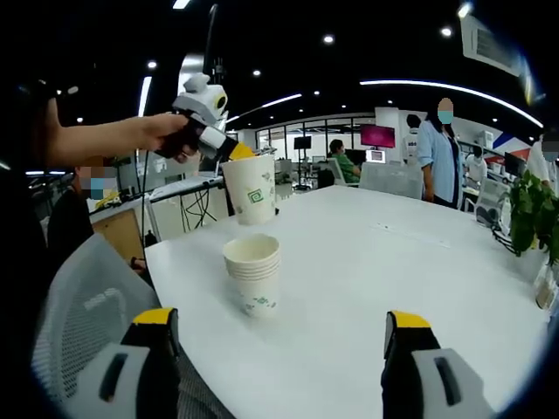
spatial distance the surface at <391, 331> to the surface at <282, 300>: 226 mm
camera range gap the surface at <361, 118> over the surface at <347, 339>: 4037 mm
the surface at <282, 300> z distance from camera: 281 mm
